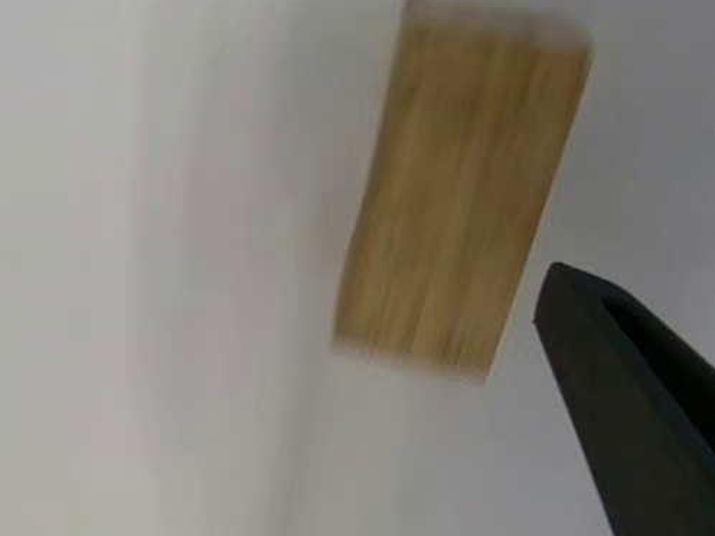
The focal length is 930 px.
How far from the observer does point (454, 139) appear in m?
0.15

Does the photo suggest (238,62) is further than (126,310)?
No

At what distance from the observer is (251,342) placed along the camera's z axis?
0.21 meters

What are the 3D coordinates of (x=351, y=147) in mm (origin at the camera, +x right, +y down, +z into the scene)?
(-2, -24, 190)

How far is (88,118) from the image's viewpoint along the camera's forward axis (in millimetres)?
190

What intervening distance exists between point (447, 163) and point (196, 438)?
0.335 ft

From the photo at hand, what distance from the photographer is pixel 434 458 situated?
0.711 ft

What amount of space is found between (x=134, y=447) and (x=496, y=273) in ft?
0.35

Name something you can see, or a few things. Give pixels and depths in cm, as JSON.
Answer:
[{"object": "block", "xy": [463, 179], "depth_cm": 15.3}]

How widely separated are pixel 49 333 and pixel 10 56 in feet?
0.21

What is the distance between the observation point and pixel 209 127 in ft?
0.62

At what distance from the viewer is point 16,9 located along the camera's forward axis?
7.17 inches

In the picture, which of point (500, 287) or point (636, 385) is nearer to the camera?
point (636, 385)

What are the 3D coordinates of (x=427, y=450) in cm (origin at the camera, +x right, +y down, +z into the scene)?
(1.5, 4.2, 21.6)

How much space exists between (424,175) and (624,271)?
2.41 inches

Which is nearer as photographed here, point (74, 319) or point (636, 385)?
point (636, 385)

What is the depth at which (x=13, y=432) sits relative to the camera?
223 millimetres

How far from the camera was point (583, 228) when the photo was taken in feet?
0.63
